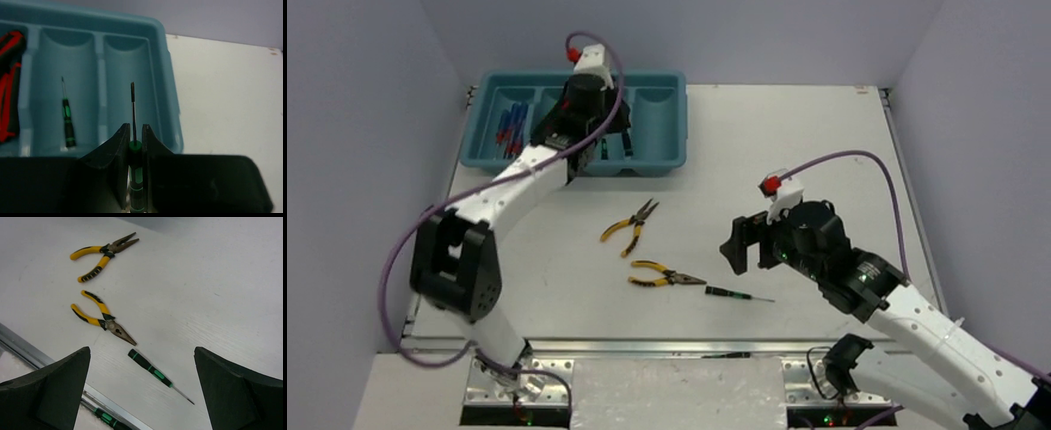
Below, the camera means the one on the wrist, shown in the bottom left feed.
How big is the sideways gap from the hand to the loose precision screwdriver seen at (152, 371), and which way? Right: 1.9 cm
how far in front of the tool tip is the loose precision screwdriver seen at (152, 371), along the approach Roughly 6.5 cm
